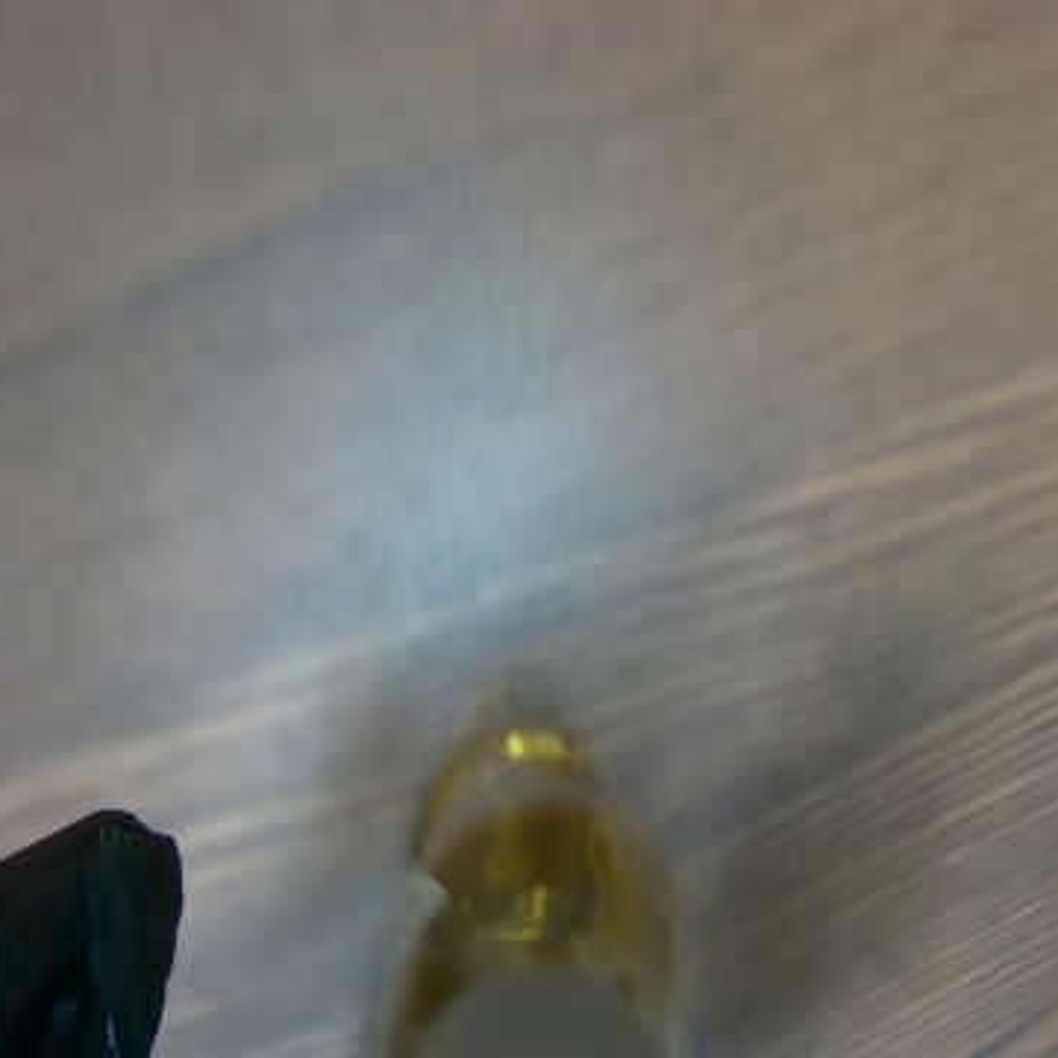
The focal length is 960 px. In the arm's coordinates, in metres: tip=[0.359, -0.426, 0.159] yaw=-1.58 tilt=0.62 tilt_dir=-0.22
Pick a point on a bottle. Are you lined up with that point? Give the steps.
Bottle: pixel (542, 936)
Going straight down, the gripper lands at: (522, 747)
Gap right in the image ≈ 0.006 m
Gap up in the image ≈ -0.048 m
Image right, in the arm's axes = (cos(yaw), sin(yaw)) = (cos(-1.58), sin(-1.58)) = (-0.009, -1.000)
Image up, in the arm's axes = (-sin(yaw), cos(yaw)) = (1.000, -0.009)
Move = gap right * image right + gap up * image up = 0.006 * (-0.009, -1.000) + (-0.048) * (1.000, -0.009) = (-0.048, -0.006) m
New position = tip + move = (0.359, -0.426) + (-0.048, -0.006) = (0.311, -0.432) m
Distance to move = sqrt((-0.048)^2 + (-0.006)^2) = 0.048 m
Lined up (within 0.02 m)? 0.048 >= 0.02, so no
